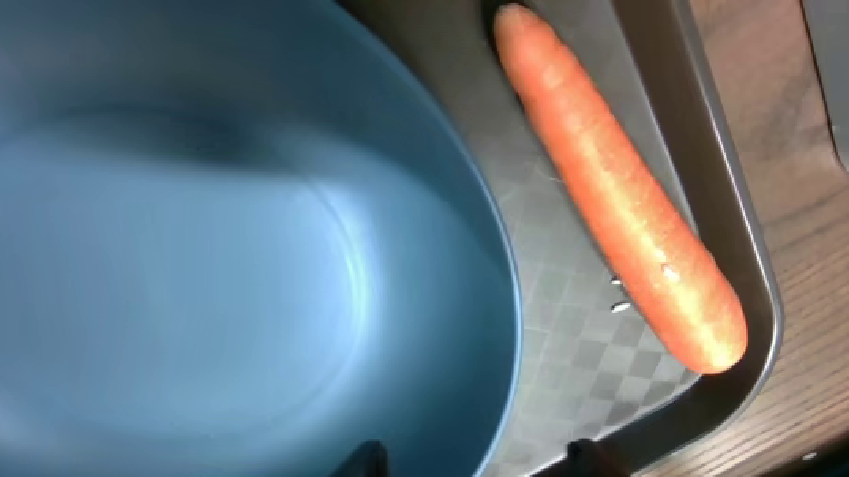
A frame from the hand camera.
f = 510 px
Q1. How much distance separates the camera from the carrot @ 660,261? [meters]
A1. 0.157 m

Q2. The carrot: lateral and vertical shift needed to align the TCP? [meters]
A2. 0.057 m to the right / 0.010 m up

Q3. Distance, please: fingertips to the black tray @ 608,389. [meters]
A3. 0.123 m

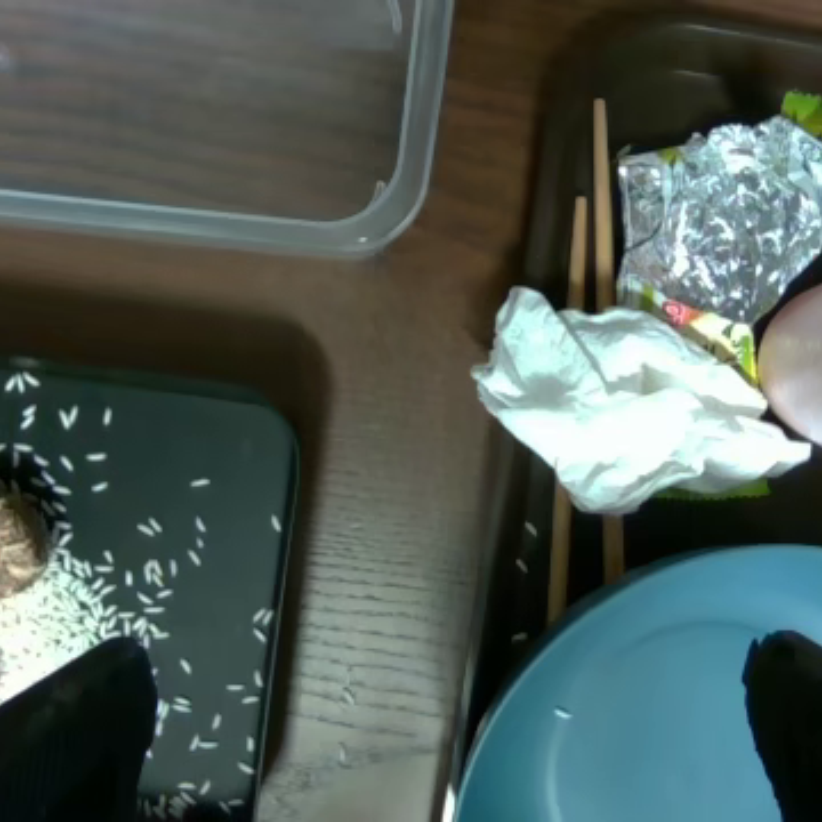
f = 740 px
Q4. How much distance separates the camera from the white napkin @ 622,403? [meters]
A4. 0.245 m

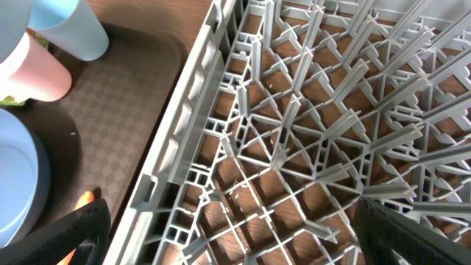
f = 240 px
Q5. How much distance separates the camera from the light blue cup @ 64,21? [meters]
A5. 0.277 m

